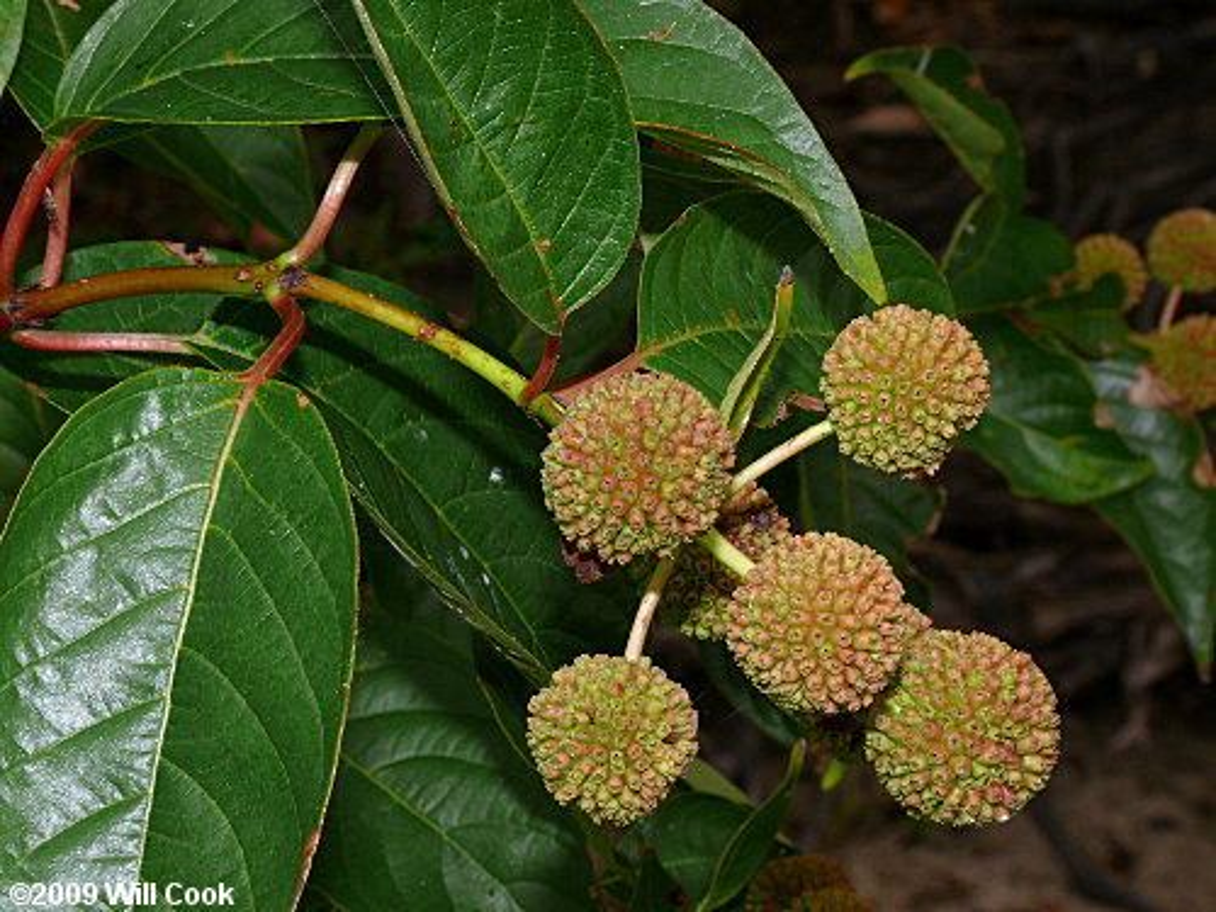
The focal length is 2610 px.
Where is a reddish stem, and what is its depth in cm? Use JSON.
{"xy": [100, 344], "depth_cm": 28.3}
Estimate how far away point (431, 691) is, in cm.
34.2
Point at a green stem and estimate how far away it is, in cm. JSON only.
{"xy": [648, 609], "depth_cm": 25.8}
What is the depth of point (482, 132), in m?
0.258
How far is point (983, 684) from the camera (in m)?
0.256
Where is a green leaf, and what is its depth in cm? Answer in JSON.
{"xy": [448, 480], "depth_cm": 29.1}
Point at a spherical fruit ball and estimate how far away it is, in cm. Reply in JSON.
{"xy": [820, 623], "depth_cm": 24.9}
